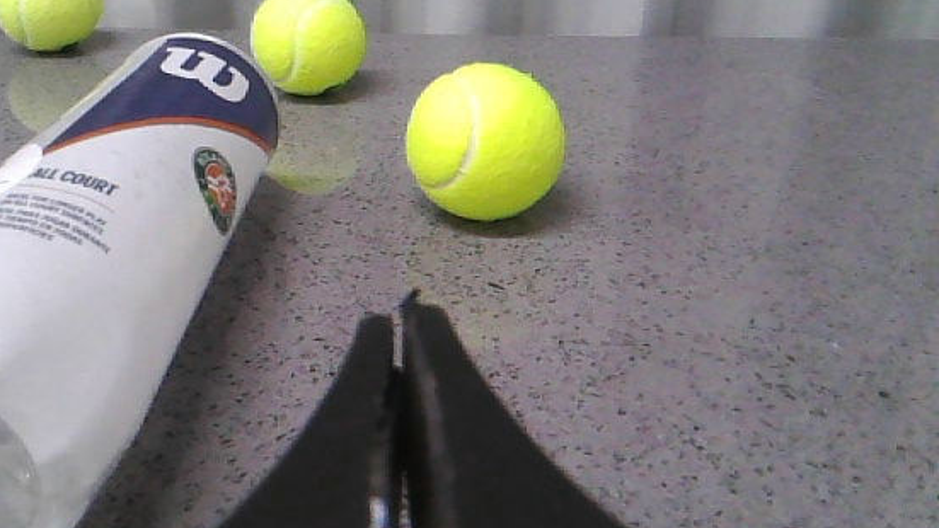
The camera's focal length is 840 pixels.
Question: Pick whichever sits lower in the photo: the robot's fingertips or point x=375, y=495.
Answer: point x=375, y=495

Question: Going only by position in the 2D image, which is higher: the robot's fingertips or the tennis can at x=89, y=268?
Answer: the tennis can at x=89, y=268

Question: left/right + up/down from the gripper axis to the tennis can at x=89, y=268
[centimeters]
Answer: 7.6 cm left / 2.9 cm down

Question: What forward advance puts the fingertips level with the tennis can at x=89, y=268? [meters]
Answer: 0.081 m

